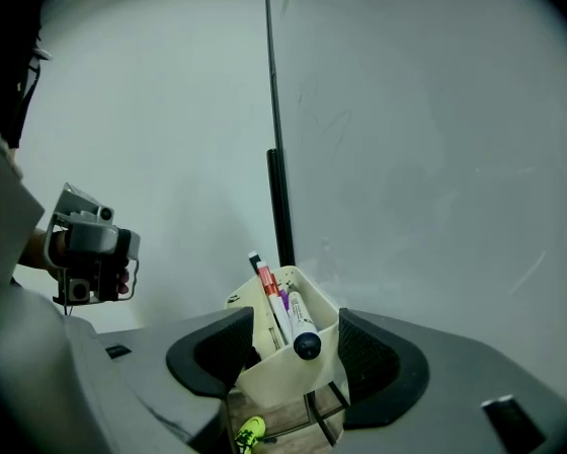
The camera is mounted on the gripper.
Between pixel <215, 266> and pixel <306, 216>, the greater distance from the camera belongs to pixel <215, 266>.
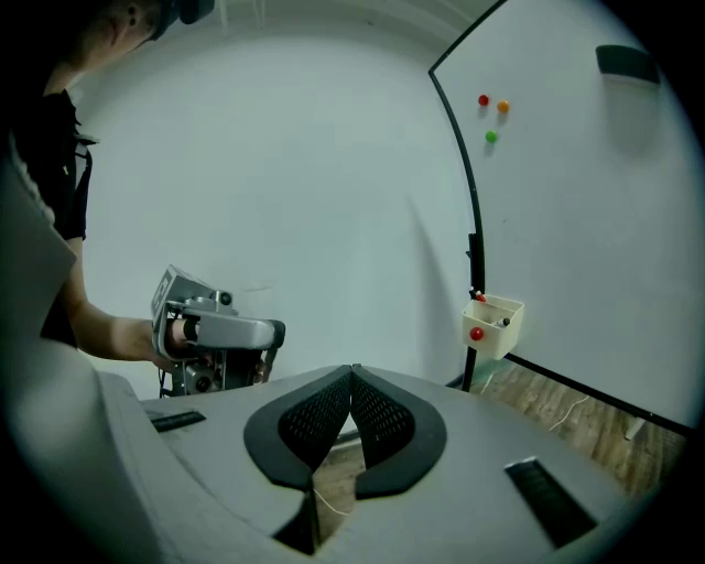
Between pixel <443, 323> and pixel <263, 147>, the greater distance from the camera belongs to pixel <443, 323>.
